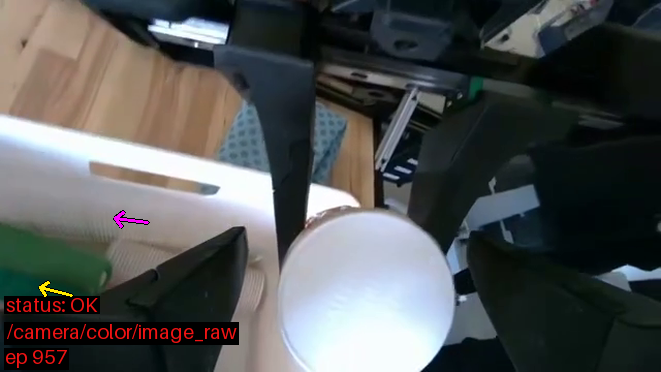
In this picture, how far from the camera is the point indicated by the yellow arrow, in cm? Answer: 27.7 centimeters.
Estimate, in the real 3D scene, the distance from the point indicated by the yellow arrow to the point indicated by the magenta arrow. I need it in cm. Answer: 8.3 centimeters.
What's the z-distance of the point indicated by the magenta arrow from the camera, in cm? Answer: 28.1 centimeters.
